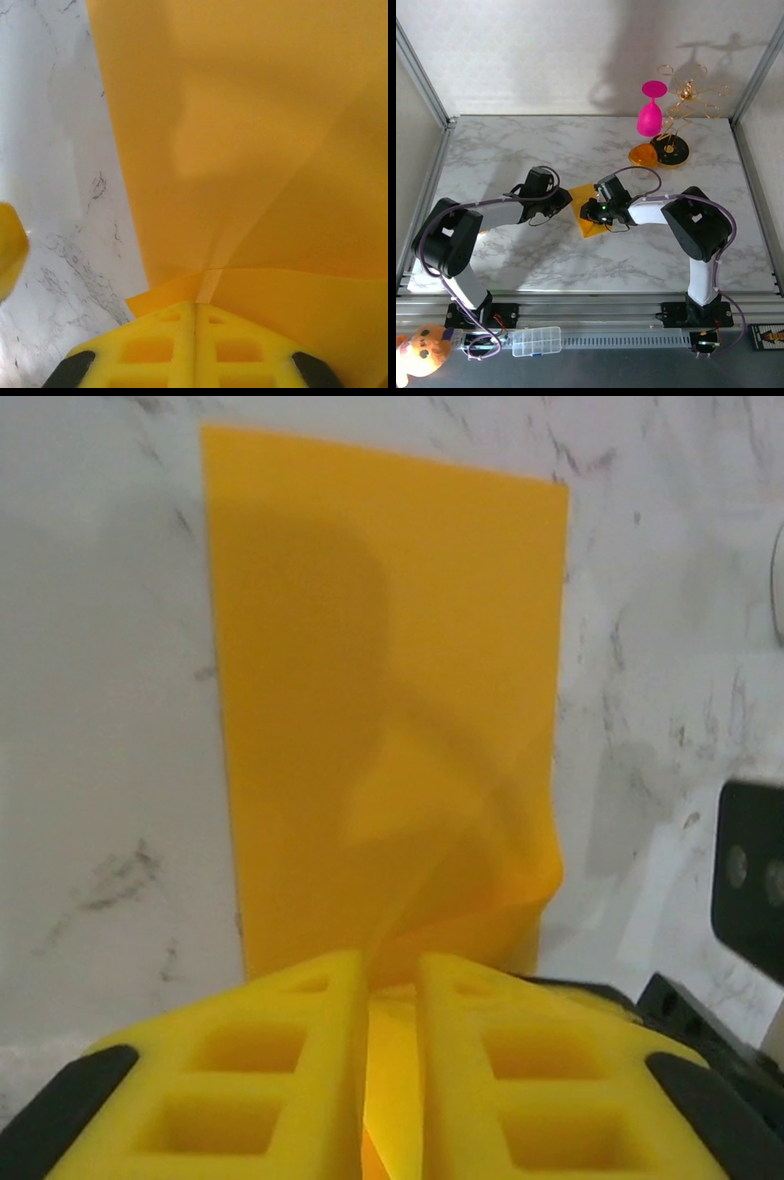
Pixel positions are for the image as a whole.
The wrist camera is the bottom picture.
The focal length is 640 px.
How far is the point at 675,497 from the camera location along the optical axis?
19.4 centimetres

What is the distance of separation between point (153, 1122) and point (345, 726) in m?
0.083

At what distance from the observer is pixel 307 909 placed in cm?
13.0

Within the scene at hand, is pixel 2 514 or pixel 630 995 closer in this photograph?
pixel 2 514

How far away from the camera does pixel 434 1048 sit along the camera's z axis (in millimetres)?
67

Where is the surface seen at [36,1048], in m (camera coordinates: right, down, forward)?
(-0.056, 0.041, 0.099)

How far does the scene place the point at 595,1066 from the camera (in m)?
0.065

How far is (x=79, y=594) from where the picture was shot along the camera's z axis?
0.292 feet

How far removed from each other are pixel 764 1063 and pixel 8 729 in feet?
0.537

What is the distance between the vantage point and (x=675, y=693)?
0.223 meters

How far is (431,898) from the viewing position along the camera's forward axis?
0.156 m

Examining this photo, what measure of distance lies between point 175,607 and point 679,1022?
0.151 m

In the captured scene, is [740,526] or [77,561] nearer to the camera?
[77,561]

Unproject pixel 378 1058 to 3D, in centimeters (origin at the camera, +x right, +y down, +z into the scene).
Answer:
(-0.3, 5.5, 12.9)

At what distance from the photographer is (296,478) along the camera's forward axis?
0.354 feet

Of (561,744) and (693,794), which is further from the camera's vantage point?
(693,794)

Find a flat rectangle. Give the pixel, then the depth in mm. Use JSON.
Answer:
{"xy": [389, 674], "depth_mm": 132}

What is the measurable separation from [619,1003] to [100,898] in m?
0.124
